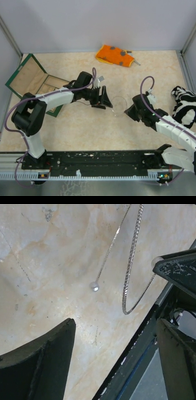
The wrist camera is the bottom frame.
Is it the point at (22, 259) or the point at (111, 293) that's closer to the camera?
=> the point at (22, 259)
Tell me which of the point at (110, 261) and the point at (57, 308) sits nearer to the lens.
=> the point at (57, 308)
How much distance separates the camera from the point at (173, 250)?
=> ~407 mm
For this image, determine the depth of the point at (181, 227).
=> ~403 mm
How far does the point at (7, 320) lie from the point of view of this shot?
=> ~180 mm
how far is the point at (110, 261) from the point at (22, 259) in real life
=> ~121 mm
